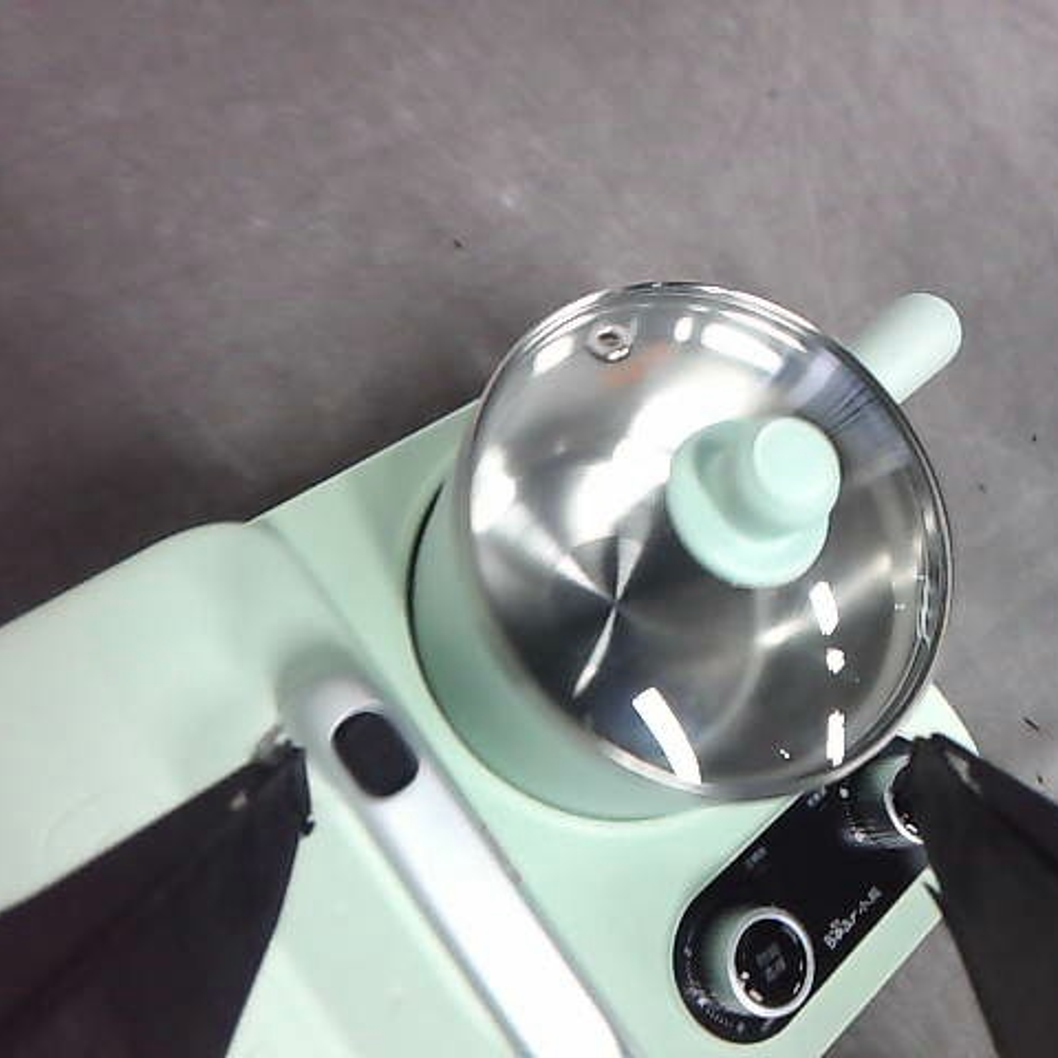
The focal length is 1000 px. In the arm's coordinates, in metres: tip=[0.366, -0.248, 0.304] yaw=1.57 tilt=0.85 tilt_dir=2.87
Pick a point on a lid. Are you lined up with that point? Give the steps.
Lid: pixel (699, 505)
Spot straight below the gripper: (443, 895)
Error right in the picture: about 0.055 m
Error up in the picture: about 0.096 m
Picture right, in the arm's axes = (cos(yaw), sin(yaw)) = (cos(1.57), sin(1.57)) = (0.001, 1.000)
Picture up, in the arm's axes = (-sin(yaw), cos(yaw)) = (-1.000, 0.001)
Move = error right * picture right + error up * picture up = 0.055 * (0.001, 1.000) + 0.096 * (-1.000, 0.001) = (-0.096, 0.055) m
Goal = tip + move = (0.366, -0.248) + (-0.096, 0.055) = (0.270, -0.193) m
Length of the move = sqrt((-0.096)^2 + 0.055^2) = 0.111 m
Lined up (within 0.02 m)? 0.111 >= 0.02, so no
